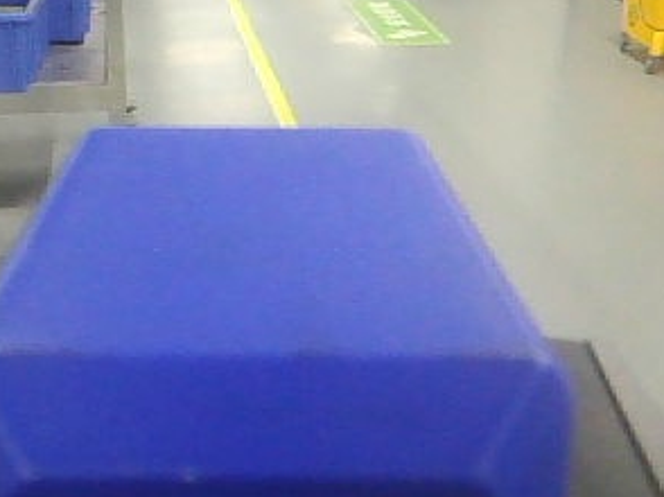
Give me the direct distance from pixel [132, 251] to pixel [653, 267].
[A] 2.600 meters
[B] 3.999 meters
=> [A] 2.600 meters
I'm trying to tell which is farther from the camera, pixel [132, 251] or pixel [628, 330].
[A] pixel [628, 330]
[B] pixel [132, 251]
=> [A] pixel [628, 330]
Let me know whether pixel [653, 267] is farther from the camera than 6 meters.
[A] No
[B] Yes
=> [A] No
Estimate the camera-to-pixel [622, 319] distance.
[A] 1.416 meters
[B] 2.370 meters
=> [B] 2.370 meters
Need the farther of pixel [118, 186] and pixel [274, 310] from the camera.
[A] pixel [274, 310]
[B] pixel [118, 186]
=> [B] pixel [118, 186]
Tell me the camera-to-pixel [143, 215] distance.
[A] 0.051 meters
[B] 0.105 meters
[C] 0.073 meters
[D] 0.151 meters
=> [B] 0.105 meters
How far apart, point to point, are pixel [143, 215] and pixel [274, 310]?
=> 0.025 meters
